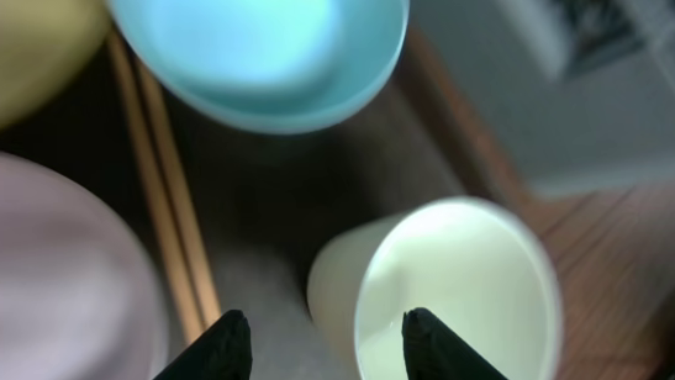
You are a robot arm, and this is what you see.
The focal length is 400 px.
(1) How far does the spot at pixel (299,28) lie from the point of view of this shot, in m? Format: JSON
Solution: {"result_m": 0.202}
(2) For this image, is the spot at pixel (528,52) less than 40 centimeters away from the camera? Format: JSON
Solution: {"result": true}
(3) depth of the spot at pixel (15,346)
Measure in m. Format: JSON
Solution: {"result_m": 0.151}
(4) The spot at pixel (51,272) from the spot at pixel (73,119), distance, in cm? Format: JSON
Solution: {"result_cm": 6.4}
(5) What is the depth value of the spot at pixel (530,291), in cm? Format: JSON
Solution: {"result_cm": 14.3}
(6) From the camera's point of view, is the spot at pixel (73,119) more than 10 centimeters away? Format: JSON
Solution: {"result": true}
